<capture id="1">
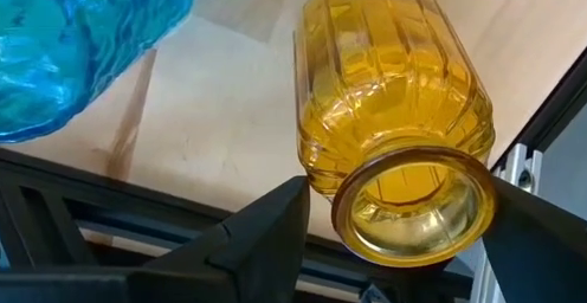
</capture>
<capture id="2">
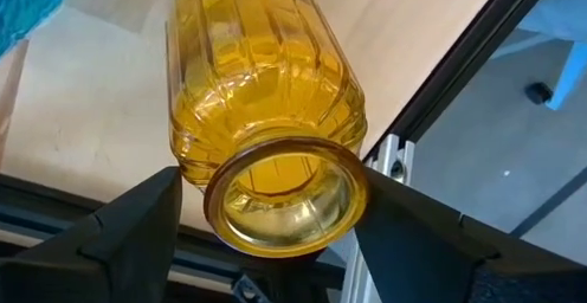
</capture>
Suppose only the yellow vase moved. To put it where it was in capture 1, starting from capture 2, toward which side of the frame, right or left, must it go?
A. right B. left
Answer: A. right
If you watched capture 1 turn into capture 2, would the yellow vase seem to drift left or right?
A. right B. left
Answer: B. left
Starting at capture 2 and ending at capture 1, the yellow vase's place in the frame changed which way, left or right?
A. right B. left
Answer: A. right
